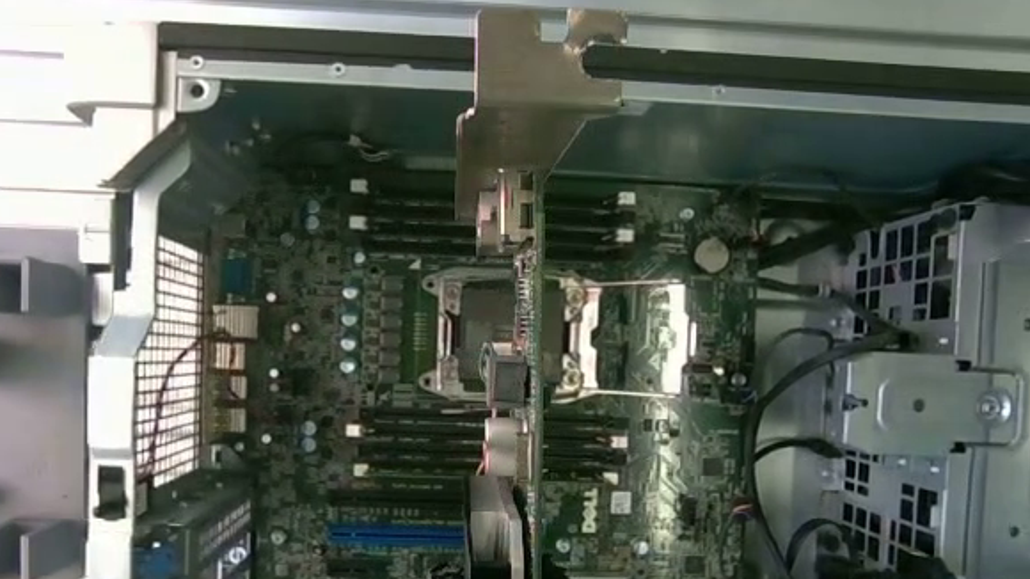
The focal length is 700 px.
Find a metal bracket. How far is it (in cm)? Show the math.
Position in the image: (910, 404)
Edges: (844, 400), (1017, 411)
Apparent span = √((1017 - 844)² + (411 - 400)²) = 173 px
True span ≈ 8.6 cm
Depth = focal length · true span / apparent span = 700 · 8.6 / 173 = 34.8 cm
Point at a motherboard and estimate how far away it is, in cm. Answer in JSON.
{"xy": [357, 313], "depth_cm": 39.7}
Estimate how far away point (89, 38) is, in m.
0.243
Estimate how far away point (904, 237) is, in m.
0.373
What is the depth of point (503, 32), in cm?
11.8
